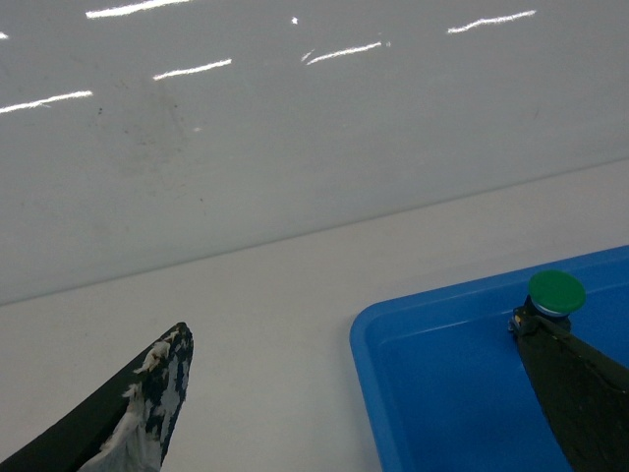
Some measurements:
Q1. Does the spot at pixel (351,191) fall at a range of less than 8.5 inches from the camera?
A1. no

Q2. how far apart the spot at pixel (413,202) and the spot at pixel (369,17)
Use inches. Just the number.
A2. 8.7

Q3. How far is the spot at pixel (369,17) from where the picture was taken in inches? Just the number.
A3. 15.7

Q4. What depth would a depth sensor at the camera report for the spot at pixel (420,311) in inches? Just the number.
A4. 14.0

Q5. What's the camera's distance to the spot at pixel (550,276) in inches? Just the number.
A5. 11.8

